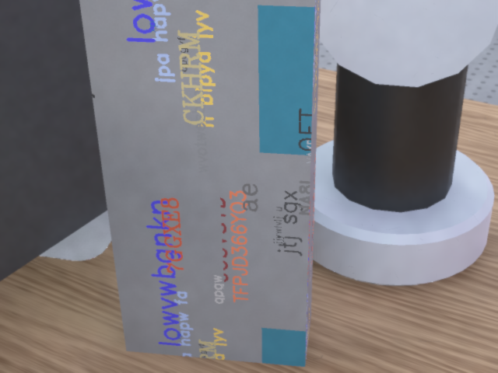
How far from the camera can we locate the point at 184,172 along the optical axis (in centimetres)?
35.2

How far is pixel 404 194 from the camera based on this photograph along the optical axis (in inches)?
17.59

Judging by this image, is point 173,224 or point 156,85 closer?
point 156,85

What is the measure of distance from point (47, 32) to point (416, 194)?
0.700 ft

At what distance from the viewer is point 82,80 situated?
18.40 inches

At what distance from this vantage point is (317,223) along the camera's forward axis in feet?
1.488

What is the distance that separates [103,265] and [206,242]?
12.3 cm

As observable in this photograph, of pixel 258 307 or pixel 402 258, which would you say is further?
pixel 402 258

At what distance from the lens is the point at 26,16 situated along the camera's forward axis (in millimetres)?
421

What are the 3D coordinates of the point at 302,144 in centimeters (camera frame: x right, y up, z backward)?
(2.2, 1.7, -33.7)

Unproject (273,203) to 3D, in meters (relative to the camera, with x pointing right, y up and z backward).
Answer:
(0.010, -0.007, -0.355)

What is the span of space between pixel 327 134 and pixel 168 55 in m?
0.287

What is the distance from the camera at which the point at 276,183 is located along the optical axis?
0.349 metres

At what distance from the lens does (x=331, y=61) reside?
87.00 inches

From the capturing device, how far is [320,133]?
23.56 inches

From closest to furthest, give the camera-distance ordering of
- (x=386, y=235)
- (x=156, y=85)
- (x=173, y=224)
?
(x=156, y=85), (x=173, y=224), (x=386, y=235)

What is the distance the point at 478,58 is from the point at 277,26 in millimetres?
2010

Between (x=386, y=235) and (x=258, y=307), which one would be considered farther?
(x=386, y=235)

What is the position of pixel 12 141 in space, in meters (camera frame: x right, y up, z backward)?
(-0.124, 0.024, -0.439)

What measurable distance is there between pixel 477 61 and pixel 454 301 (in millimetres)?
1858

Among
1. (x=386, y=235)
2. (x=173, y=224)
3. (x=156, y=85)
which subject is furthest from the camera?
(x=386, y=235)

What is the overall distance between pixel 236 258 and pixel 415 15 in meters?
0.136

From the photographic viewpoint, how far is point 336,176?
470 millimetres
